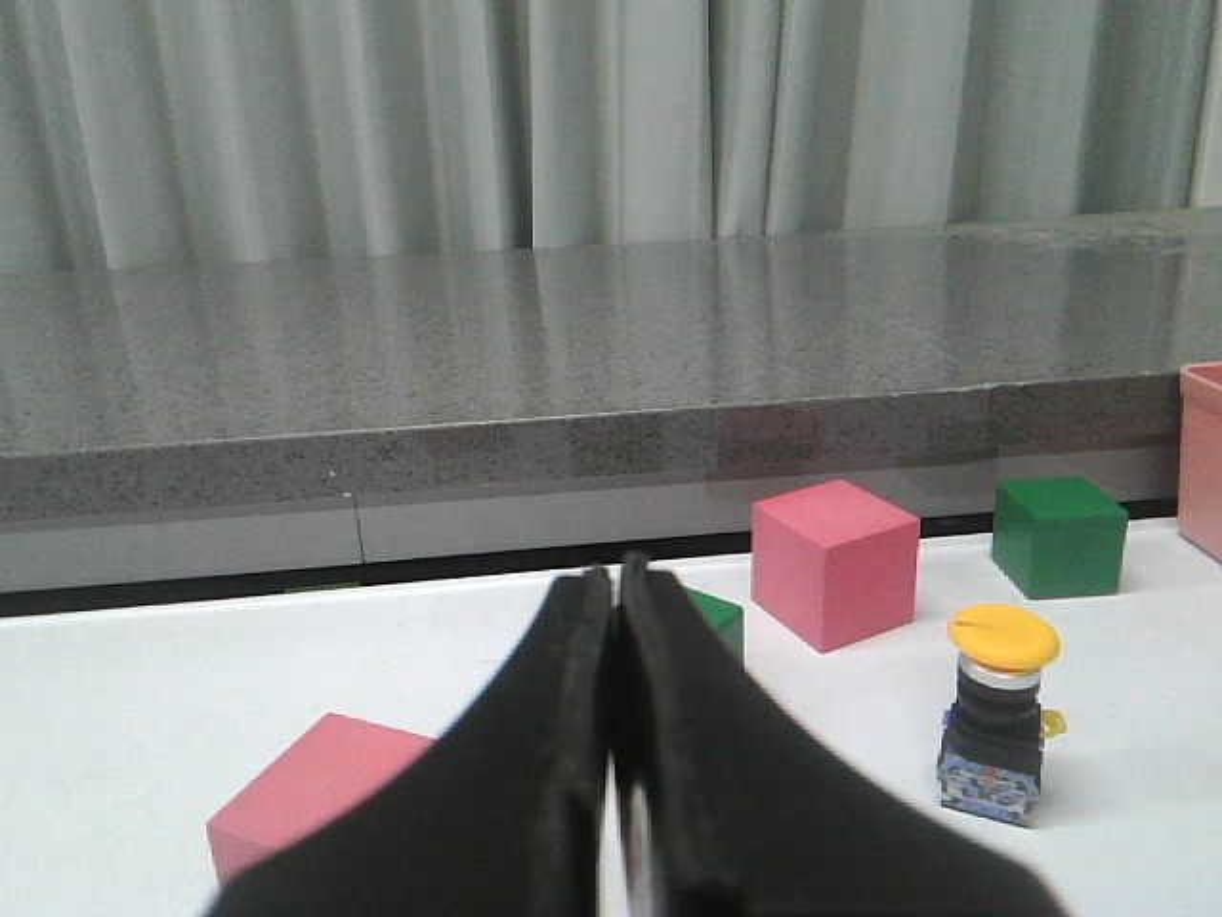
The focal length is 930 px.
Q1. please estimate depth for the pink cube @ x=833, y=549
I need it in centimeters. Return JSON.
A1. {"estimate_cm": 45.0}

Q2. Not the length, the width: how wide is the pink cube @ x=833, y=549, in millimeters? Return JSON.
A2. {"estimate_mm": 82}

